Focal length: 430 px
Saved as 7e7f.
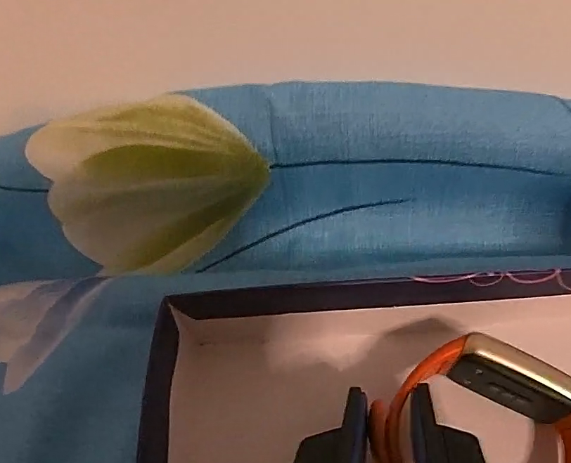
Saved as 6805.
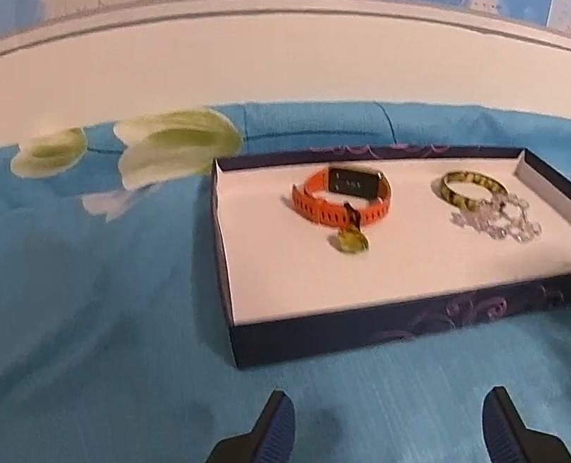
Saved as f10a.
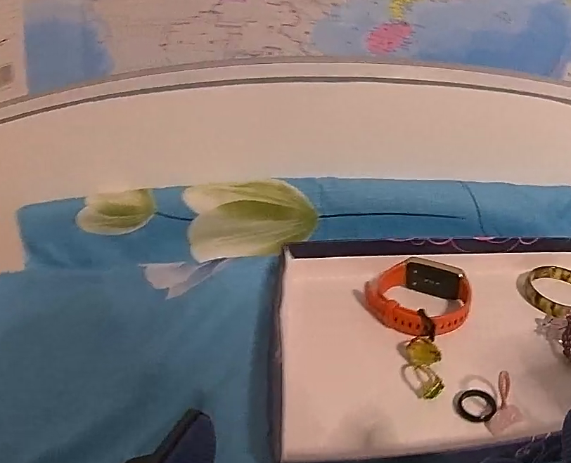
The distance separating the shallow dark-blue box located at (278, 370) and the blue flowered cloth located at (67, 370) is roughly 151 millimetres.
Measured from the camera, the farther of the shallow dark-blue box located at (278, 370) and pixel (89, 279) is pixel (89, 279).
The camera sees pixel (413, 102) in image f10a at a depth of 366 millimetres.
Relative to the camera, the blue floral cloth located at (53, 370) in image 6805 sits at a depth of 201 millimetres.
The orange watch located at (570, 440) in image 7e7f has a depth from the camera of 98 millimetres.
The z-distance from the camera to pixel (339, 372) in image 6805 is 202 millimetres.
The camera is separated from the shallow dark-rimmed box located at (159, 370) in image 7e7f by 123 millimetres.
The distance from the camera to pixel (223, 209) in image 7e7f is 207 millimetres.
